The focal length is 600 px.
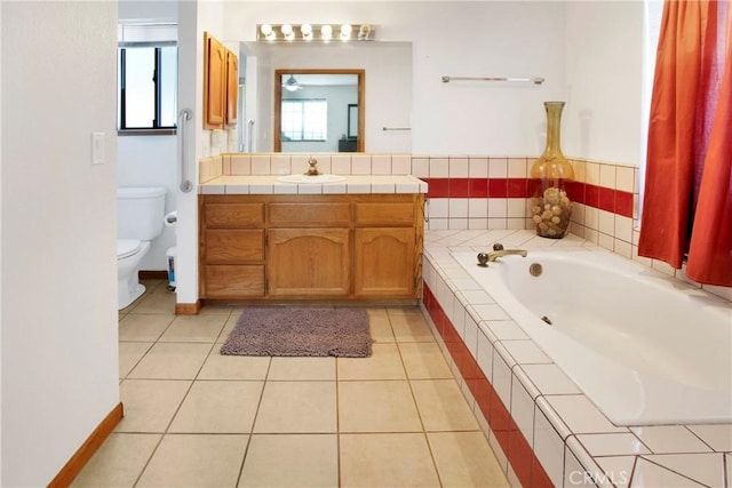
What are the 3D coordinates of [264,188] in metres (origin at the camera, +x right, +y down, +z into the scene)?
(-0.59, -0.33, 3.53)

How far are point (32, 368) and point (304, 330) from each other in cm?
182

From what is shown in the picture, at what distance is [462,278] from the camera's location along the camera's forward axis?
2.84 m

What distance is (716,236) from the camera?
2270 millimetres

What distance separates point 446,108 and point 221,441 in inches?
109

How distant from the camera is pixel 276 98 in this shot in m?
4.07

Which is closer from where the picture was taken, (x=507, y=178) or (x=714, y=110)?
(x=714, y=110)

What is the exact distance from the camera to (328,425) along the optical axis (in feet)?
7.25

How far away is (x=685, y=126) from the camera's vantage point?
2.50m

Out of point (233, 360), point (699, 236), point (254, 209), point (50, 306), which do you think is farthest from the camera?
point (254, 209)

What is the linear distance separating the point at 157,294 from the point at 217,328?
95 cm

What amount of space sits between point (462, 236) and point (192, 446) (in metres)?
2.36

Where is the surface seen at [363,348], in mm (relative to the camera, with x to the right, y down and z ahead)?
(-14, 518, 3012)

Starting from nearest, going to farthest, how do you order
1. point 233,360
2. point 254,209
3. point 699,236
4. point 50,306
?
point 50,306
point 699,236
point 233,360
point 254,209

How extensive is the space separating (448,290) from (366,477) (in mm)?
1097

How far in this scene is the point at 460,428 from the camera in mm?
2193

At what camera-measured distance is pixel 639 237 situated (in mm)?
2812

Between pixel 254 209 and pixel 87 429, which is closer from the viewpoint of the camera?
pixel 87 429

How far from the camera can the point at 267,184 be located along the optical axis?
355 centimetres

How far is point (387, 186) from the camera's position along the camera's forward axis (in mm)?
3574

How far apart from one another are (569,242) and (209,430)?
2413mm

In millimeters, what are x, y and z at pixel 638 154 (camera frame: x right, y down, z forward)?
(1421, -465, 3148)
